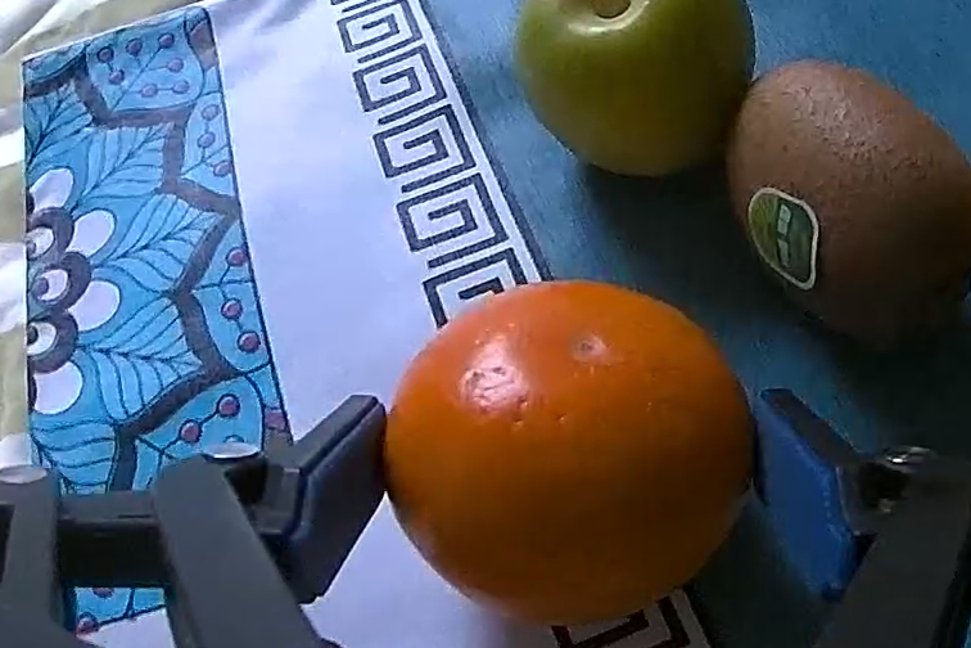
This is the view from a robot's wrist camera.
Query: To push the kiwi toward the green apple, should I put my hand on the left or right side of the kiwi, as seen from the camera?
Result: right
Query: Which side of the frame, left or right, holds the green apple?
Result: right
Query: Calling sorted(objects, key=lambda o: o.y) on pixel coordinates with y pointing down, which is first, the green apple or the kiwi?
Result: the green apple
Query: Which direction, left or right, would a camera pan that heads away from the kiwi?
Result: left
